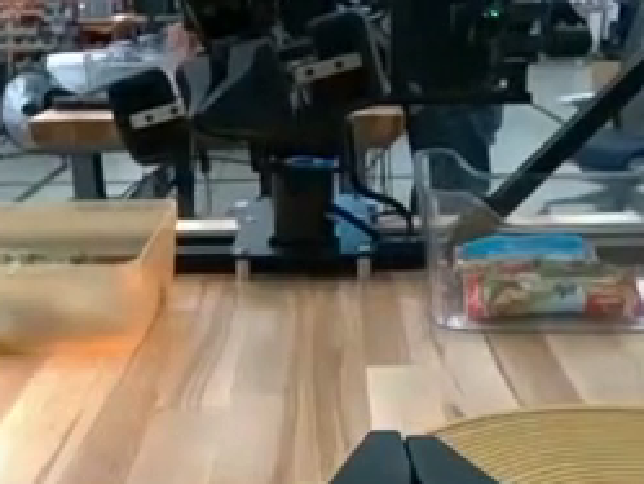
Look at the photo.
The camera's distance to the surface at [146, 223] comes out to 0.76 meters.
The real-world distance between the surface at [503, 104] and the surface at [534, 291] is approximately 1.25 meters.
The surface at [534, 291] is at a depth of 0.63 meters.
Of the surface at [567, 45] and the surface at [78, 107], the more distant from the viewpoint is the surface at [78, 107].
